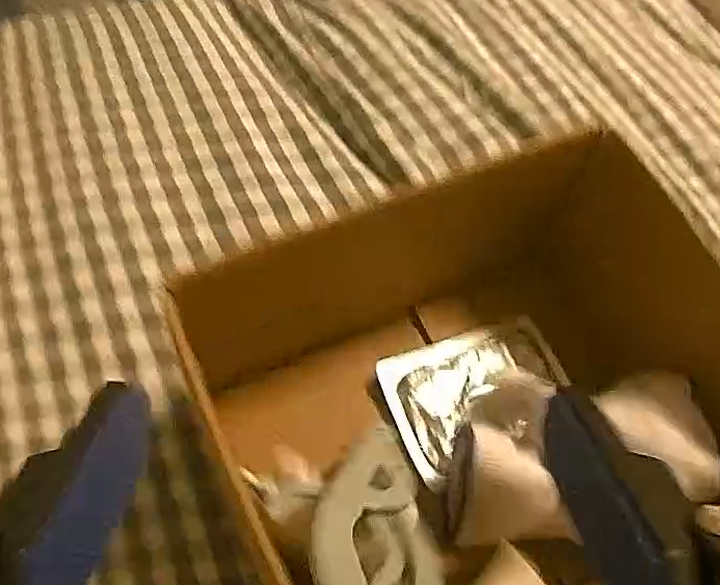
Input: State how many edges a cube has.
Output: Twelve edges
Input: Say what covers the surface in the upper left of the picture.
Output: A checked cloth
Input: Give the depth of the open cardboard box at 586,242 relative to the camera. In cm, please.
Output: Roughly 32.0 cm.
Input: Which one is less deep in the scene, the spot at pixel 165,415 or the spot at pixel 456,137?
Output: The spot at pixel 165,415.
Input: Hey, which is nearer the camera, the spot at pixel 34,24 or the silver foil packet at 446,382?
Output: The silver foil packet at 446,382.
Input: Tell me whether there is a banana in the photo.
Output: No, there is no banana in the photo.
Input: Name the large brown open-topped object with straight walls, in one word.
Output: Box
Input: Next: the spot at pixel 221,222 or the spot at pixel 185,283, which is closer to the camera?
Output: The spot at pixel 185,283.
